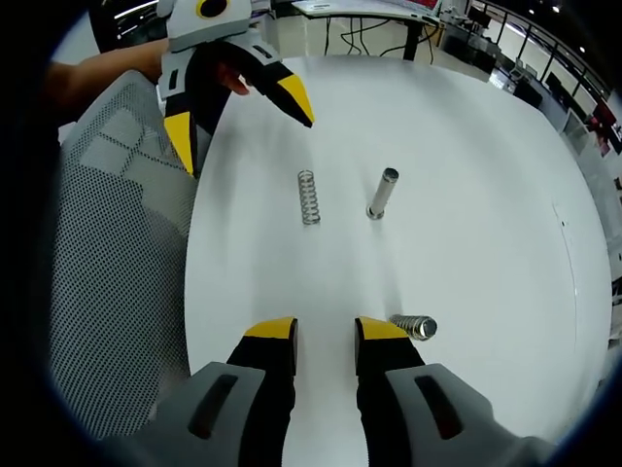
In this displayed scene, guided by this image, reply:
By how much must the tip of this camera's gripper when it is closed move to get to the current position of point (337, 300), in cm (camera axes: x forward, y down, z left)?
(3.0, -0.7, -1.1)

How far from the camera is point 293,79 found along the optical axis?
0.131 m

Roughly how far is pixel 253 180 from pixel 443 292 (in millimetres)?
215

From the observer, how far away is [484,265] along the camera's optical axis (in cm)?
15.8

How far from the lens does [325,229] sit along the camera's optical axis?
0.590 ft

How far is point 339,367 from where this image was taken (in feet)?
0.436

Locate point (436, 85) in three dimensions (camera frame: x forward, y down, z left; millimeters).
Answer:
(306, -311, -252)

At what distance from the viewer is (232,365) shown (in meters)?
0.062

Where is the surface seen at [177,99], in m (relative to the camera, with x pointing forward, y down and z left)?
(0.105, -0.100, 0.108)

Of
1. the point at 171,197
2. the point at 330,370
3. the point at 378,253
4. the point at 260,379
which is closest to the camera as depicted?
the point at 260,379

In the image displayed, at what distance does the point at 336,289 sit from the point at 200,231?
0.472 feet

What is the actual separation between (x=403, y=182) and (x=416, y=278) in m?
0.099

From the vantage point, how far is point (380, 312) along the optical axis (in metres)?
0.149

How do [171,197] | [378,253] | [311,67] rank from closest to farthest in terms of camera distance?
[378,253] < [171,197] < [311,67]

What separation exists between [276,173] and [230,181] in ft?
0.171

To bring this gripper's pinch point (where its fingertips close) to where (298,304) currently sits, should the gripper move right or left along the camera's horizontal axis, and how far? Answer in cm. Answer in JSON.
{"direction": "left", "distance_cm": 2.0}

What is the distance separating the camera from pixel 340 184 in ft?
0.651

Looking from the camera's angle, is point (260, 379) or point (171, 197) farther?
point (171, 197)

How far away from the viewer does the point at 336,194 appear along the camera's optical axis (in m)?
0.194

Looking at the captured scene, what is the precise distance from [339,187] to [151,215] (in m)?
0.215

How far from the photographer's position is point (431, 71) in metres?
0.340

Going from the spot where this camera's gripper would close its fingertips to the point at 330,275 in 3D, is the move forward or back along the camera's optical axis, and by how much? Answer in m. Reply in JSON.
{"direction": "forward", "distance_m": 0.038}

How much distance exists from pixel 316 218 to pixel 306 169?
59 mm

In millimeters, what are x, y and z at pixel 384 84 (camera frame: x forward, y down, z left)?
(290, -263, -117)

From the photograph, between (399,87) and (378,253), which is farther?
(399,87)

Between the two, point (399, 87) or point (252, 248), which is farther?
point (399, 87)

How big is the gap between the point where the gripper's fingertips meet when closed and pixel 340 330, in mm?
28
